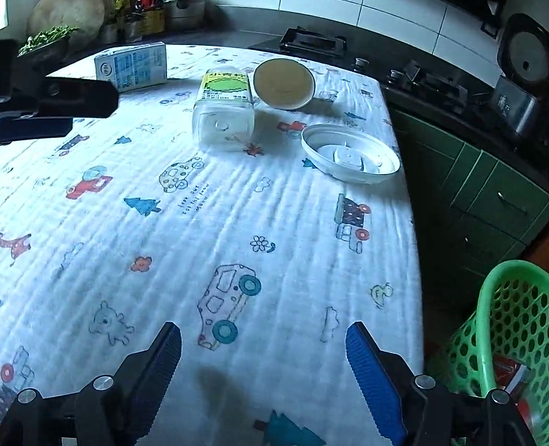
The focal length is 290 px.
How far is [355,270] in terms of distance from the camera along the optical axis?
17.4 centimetres

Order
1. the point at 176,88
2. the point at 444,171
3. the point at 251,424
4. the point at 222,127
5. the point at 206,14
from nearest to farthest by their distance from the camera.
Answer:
the point at 251,424, the point at 222,127, the point at 176,88, the point at 444,171, the point at 206,14

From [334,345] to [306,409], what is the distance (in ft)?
0.12

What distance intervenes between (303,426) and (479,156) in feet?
2.68

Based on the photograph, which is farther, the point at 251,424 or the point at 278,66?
the point at 278,66

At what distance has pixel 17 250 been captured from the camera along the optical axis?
14.0cm

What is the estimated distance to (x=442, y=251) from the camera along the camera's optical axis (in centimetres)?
88.0

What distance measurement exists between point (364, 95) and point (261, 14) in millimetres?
868

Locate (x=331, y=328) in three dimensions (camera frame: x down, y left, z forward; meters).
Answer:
(0.055, -0.031, 0.143)

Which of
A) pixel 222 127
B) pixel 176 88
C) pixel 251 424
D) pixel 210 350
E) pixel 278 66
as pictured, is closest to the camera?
pixel 251 424

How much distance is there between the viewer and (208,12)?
101.0 centimetres

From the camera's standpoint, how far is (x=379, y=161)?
273 millimetres

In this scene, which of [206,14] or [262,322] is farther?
[206,14]

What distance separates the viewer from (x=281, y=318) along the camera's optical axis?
0.470 feet

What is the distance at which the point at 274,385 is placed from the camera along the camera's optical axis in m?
0.12

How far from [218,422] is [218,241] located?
0.346 feet

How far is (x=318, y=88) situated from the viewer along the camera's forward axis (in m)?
0.44

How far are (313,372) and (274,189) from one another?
13.8 cm

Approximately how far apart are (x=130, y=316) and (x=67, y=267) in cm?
5.9

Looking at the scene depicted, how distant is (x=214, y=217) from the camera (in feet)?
0.62

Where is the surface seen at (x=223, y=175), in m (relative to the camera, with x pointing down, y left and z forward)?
(-0.038, 0.040, 0.223)

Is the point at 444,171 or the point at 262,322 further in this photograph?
the point at 444,171

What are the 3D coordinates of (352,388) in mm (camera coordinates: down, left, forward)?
(80, -40, 119)
